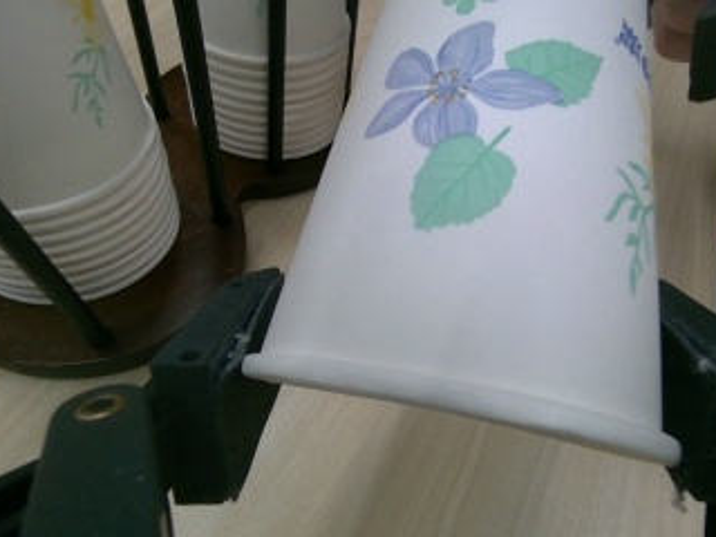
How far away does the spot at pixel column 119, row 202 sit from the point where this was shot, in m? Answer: 0.155 metres.
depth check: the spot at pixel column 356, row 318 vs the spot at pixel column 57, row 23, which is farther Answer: The spot at pixel column 57, row 23.
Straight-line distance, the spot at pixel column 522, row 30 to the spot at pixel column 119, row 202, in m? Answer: 0.134 metres.
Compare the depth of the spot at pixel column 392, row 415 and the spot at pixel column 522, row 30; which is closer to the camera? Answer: The spot at pixel column 522, row 30.
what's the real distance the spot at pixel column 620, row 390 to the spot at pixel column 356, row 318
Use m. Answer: 0.031 metres.
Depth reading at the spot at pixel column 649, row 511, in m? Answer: 0.165 metres.
